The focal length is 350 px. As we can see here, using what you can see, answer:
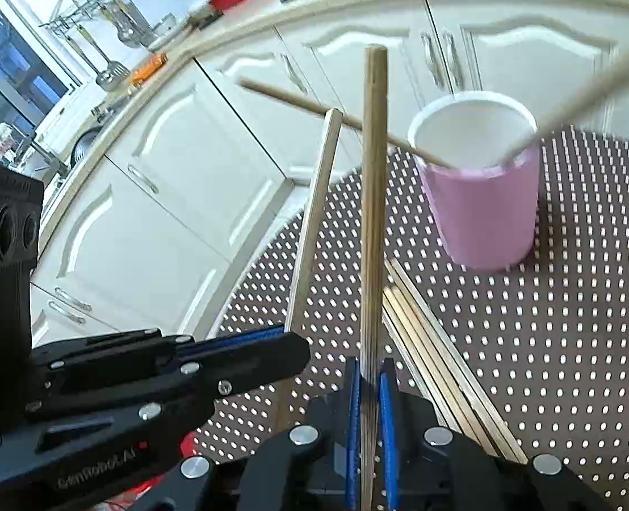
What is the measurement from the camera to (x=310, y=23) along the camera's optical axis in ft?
2.222

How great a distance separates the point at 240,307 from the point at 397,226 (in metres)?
0.171

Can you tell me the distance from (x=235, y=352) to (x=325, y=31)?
77.6 centimetres

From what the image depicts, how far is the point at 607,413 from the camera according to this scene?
0.481 feet

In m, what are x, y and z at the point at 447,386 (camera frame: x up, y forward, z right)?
(-0.088, 0.211, 0.088)

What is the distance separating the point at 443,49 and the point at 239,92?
0.700 metres

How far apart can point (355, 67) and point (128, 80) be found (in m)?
1.099

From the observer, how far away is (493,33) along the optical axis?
47.7 cm

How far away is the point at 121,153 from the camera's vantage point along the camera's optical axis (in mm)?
899

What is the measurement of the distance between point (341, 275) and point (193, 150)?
0.975m

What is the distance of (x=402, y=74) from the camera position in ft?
2.275

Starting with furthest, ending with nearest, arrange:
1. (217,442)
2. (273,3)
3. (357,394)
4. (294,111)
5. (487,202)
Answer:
(294,111)
(273,3)
(217,442)
(487,202)
(357,394)

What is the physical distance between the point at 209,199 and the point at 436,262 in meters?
1.073

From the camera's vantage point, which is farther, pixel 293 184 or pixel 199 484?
pixel 293 184

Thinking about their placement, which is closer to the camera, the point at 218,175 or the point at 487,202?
the point at 487,202

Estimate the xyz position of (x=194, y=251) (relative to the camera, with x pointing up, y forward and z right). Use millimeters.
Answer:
(18, 1215, -435)

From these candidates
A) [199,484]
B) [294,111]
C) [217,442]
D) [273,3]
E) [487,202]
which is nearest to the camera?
[199,484]

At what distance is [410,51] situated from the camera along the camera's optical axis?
624mm

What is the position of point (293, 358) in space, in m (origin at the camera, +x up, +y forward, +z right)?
(-0.042, 0.141, -0.009)

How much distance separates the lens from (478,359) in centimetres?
21.2

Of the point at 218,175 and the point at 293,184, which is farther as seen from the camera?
the point at 293,184

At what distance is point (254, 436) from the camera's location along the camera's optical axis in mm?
264

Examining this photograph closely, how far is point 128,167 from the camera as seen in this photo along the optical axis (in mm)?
930
